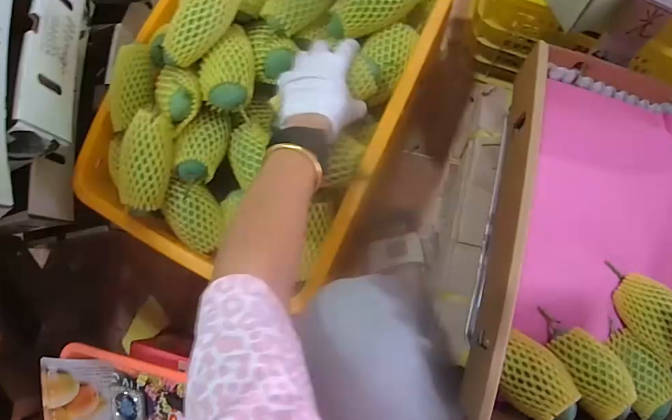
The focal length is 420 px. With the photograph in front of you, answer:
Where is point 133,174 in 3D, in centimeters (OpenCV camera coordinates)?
(-23.8, -3.9, 44.7)

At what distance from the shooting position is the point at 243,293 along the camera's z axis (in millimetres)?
266

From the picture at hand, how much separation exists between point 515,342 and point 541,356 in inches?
1.29

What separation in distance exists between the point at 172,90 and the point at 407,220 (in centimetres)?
47.1

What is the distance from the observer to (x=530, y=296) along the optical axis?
46.2 cm

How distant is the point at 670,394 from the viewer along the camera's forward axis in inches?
12.98

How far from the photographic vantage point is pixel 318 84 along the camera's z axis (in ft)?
1.386

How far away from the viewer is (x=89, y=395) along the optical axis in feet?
1.849

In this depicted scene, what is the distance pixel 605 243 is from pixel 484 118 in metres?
0.271

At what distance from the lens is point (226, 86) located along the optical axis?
1.539 feet

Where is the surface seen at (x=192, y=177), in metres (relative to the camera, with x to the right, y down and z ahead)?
(-0.176, -0.039, 0.490)

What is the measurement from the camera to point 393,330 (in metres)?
0.347

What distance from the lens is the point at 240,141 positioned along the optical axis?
1.738 ft

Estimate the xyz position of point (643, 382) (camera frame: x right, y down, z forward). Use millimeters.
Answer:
(338, 203, 348)

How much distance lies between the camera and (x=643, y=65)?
516mm

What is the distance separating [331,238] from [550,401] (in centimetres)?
29.6

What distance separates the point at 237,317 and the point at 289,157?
0.163m
